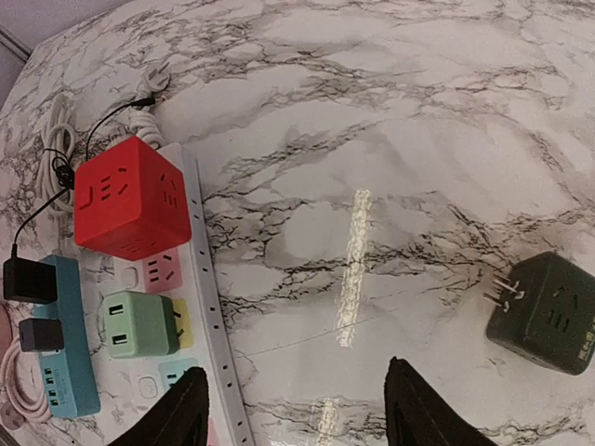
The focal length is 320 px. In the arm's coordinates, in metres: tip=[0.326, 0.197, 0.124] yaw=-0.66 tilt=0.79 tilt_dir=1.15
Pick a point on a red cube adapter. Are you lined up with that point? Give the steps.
Red cube adapter: pixel (131, 208)
Spot straight below the gripper: (334, 349)
Error right in the picture ≈ -0.098 m
Error up in the picture ≈ 0.079 m
Picture right, in the arm's axes = (cos(yaw), sin(yaw)) = (cos(-0.66), sin(-0.66)) = (0.790, -0.613)
Picture up, in the arm's axes = (-sin(yaw), cos(yaw)) = (0.613, 0.790)
Move = error right × picture right + error up × picture up = -0.098 × (0.790, -0.613) + 0.079 × (0.613, 0.790) = (-0.029, 0.122) m
New position = tip + move = (0.326, 0.197) + (-0.029, 0.122) = (0.297, 0.319) m
Distance to move = √((-0.029)² + 0.122²) = 0.125 m
Lined up (within 0.02 m)? 0.125 ≥ 0.02, so no
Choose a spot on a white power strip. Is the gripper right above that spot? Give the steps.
White power strip: pixel (209, 350)
Spot straight below the gripper: (334, 349)
Error right in the picture ≈ -0.077 m
Error up in the picture ≈ 0.000 m
Picture right, in the arm's axes = (cos(yaw), sin(yaw)) = (cos(-0.66), sin(-0.66)) = (0.790, -0.613)
Picture up, in the arm's axes = (-sin(yaw), cos(yaw)) = (0.613, 0.790)
Move = error right × picture right + error up × picture up = -0.077 × (0.790, -0.613) + 0.000 × (0.613, 0.790) = (-0.061, 0.047) m
New position = tip + move = (0.326, 0.197) + (-0.061, 0.047) = (0.265, 0.244) m
Distance to move = √((-0.061)² + 0.047²) = 0.077 m
Lined up (within 0.02 m)? 0.077 ≥ 0.02, so no
